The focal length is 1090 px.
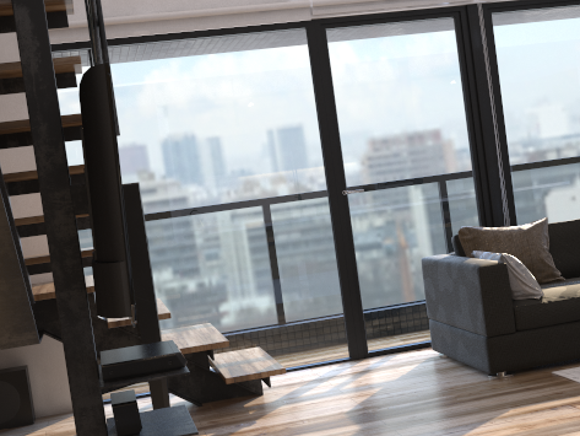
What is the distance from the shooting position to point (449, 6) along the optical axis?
6625 millimetres

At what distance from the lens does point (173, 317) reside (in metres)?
6.36

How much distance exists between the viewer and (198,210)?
6384mm

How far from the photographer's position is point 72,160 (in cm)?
626

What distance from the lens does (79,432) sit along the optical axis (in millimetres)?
3690

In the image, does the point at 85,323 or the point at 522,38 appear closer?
the point at 85,323

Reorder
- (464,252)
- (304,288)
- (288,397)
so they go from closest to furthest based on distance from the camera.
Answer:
1. (288,397)
2. (464,252)
3. (304,288)

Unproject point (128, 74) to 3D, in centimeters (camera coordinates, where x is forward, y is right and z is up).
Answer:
(631, -92, 82)

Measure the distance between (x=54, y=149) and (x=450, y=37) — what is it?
359cm

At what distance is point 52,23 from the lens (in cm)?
397

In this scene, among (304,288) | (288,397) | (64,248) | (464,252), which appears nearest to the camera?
(64,248)

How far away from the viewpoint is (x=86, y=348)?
3.69m

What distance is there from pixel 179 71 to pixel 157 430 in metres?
3.11

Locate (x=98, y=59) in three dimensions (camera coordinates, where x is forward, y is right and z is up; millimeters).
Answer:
(4671, -799, 664)

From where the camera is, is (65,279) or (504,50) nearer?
(65,279)

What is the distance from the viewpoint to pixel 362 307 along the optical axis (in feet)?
21.6

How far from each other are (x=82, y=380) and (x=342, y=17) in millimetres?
3458

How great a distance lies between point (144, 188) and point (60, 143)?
2.66 meters

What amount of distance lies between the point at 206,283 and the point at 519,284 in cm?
190

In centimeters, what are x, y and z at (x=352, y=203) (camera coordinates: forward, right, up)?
(657, 38, 9)

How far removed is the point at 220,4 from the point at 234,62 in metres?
0.34

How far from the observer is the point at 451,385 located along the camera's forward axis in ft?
17.7

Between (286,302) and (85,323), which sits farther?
(286,302)
